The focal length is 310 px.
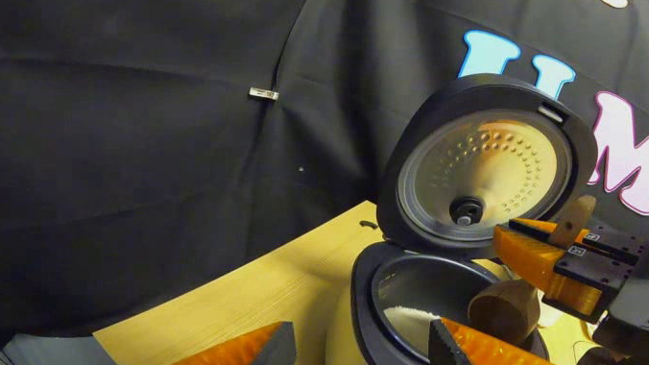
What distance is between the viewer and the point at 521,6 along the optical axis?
60.6 centimetres

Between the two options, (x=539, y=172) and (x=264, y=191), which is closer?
(x=539, y=172)

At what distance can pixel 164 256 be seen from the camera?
792 mm

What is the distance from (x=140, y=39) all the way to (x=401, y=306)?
73.1 cm

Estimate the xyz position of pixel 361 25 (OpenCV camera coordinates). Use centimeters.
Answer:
(9.8, -54.6, 82.1)

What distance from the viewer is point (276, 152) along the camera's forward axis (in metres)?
0.950

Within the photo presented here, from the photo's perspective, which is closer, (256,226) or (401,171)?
(401,171)

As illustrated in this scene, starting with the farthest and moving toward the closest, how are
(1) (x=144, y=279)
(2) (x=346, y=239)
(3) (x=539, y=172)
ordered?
(1) (x=144, y=279) → (2) (x=346, y=239) → (3) (x=539, y=172)

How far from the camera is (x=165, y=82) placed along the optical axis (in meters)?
0.596

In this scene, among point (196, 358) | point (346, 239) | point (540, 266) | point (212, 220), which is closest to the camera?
point (196, 358)

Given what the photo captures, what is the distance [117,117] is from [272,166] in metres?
0.520

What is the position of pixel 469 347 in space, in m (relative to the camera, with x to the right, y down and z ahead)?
(0.058, 0.078, 0.099)

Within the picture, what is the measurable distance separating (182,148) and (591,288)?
81.9 centimetres

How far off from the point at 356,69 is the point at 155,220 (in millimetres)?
746

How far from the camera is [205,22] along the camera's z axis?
23.47 inches

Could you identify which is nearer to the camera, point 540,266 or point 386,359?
point 540,266

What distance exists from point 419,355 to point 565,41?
927 millimetres

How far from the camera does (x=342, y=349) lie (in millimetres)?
246

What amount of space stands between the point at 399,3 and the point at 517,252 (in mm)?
892

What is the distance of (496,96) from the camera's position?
0.744 feet

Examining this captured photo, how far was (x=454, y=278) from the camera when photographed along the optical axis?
36.0 centimetres

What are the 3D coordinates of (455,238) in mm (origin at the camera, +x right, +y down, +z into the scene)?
(166, 82, 361)

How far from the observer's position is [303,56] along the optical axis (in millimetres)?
880
